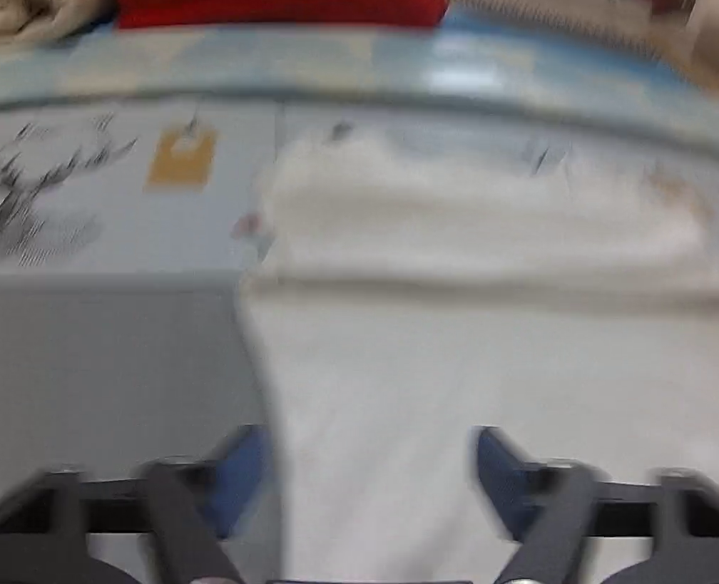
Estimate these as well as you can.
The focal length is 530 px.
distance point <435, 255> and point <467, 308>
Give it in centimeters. The distance is about 5.8 centimeters.
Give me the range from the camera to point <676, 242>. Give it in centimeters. Roughly 48.3 centimeters from the viewpoint.
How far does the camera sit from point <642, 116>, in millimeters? 789 millimeters from the camera.
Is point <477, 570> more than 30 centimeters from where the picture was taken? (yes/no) no
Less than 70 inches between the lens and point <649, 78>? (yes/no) yes
